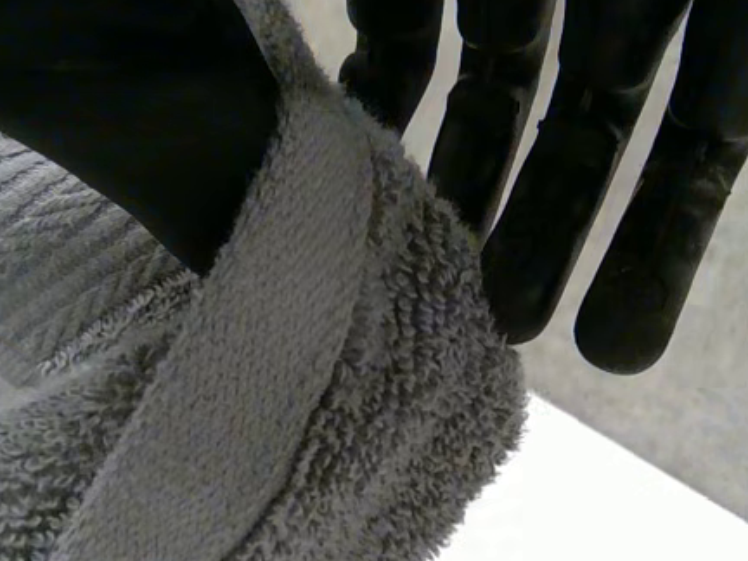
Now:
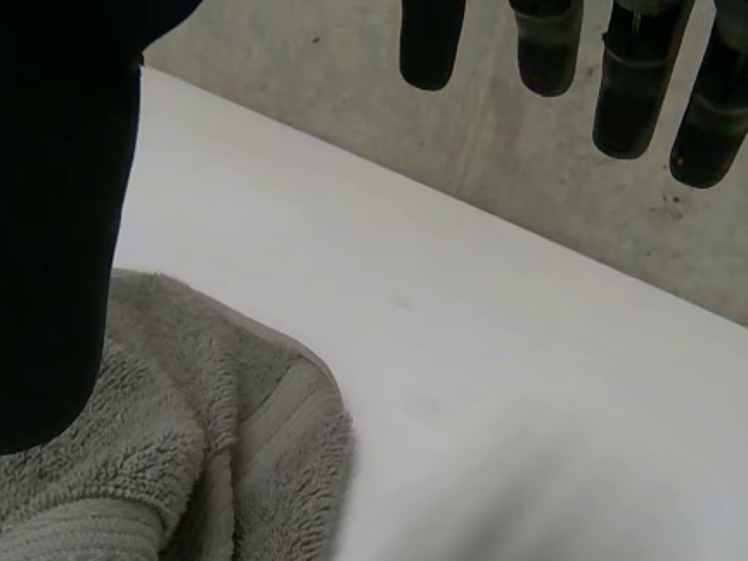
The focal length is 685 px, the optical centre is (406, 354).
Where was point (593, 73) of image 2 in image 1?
hidden
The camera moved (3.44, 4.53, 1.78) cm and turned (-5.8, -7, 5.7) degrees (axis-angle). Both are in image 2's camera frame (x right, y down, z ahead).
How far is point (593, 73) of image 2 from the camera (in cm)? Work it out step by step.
Same point in image 1: hidden, so can't triangulate
Depth by eye: about 59.4 cm
